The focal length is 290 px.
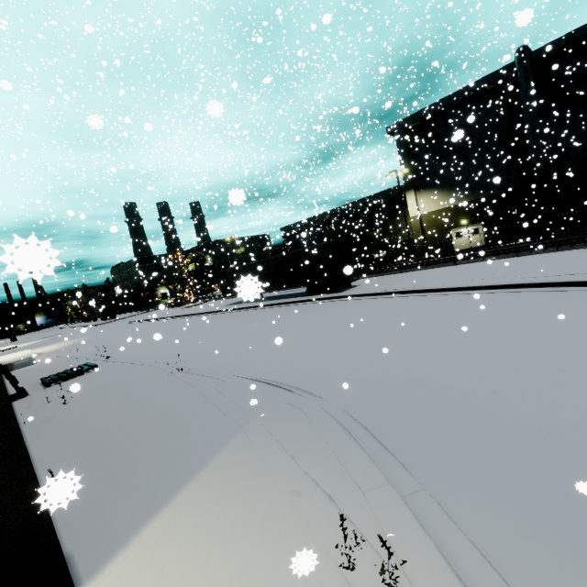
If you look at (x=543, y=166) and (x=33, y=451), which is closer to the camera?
(x=33, y=451)

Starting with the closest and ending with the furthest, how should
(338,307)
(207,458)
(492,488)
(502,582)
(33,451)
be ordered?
(502,582) < (492,488) < (207,458) < (33,451) < (338,307)

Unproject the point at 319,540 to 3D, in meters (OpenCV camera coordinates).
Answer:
(0.26, 2.42, 2.87)

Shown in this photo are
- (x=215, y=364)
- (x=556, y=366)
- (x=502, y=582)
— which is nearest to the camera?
(x=502, y=582)

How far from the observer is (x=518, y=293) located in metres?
10.8

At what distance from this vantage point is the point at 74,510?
164 inches

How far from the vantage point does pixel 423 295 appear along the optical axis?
1430 centimetres

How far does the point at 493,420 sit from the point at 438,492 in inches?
65.9

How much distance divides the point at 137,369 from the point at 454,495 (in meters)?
11.9

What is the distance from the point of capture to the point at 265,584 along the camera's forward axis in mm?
2592

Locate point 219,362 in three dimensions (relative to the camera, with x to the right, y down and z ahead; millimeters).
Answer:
(-2771, 2599, 11016)

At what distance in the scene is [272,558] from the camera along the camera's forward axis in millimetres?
2814

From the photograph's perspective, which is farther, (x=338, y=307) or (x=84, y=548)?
(x=338, y=307)

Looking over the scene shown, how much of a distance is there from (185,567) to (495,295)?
12.4 meters

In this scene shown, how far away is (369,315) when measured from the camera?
12.8m

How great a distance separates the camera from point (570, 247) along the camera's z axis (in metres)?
17.2

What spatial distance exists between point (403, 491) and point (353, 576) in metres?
1.25

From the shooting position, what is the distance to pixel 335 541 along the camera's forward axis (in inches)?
110

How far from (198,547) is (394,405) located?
12.2ft

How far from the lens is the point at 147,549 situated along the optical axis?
10.6ft

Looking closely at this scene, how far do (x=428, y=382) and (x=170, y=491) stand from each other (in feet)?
16.1

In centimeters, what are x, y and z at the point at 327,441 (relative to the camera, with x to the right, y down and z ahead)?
(51, 219, 434)

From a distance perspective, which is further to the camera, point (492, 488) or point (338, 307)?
point (338, 307)
